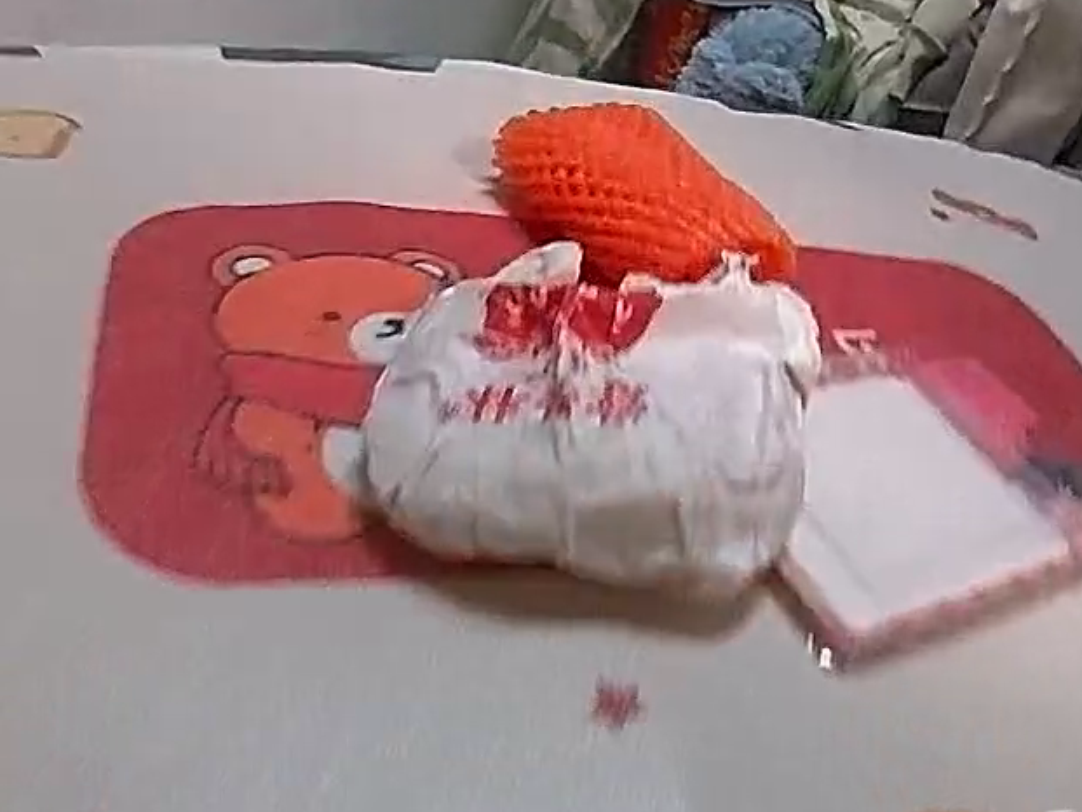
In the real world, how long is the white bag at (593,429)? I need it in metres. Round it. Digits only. 0.11
